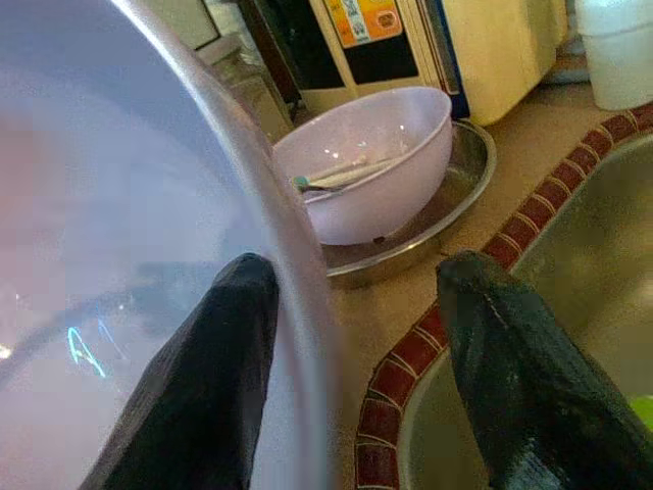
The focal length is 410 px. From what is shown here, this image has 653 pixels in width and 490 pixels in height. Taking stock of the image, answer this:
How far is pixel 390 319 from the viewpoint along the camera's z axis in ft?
0.727

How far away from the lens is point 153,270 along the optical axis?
126 millimetres

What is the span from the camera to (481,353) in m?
0.074

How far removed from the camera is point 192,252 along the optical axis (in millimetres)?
119

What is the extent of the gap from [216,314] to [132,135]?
6.4cm

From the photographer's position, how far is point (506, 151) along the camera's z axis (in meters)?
0.291

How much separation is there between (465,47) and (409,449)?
0.237m

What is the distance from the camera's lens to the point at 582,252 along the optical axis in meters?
0.266

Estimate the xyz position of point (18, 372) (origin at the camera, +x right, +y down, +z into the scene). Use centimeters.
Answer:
(-9.8, 4.2, 13.1)

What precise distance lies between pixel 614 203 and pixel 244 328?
0.286 m

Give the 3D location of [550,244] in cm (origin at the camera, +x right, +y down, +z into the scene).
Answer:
(13.5, 0.3, 24.5)

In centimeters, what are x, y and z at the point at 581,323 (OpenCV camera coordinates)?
(18.1, 5.9, 28.9)

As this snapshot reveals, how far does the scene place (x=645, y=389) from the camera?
28.1 centimetres

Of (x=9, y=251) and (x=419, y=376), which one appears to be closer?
(x=9, y=251)

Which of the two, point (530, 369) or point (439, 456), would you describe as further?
point (439, 456)

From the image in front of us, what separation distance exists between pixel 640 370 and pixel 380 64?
0.956 ft

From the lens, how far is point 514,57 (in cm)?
28.6

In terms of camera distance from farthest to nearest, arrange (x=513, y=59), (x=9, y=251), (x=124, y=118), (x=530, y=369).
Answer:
1. (x=513, y=59)
2. (x=9, y=251)
3. (x=124, y=118)
4. (x=530, y=369)

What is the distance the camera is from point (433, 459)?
18.2cm

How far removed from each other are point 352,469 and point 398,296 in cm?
9.4

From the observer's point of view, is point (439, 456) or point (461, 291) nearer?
point (461, 291)

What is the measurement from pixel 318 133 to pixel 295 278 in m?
0.253

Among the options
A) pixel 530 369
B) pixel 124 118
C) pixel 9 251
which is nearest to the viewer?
pixel 530 369
